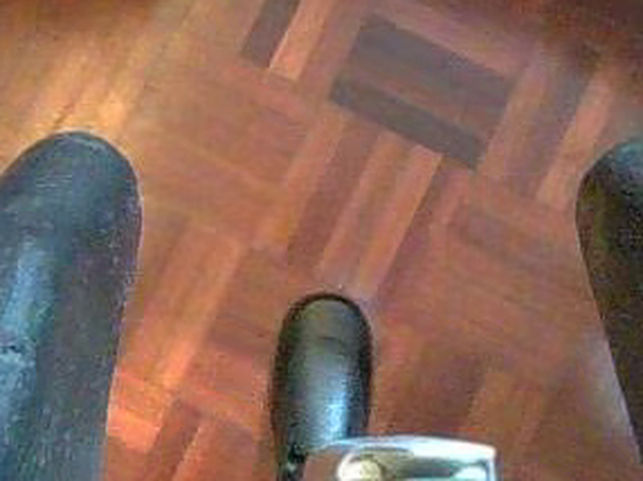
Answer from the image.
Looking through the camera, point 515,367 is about seventy-one centimetres away.
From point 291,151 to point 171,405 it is twenty-one centimetres.
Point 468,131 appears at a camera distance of sixty-nine centimetres.
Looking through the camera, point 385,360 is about seventy centimetres away.
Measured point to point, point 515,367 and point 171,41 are thirty-six centimetres apart.
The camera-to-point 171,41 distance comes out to sixty-eight centimetres.
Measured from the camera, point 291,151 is sixty-nine centimetres away.
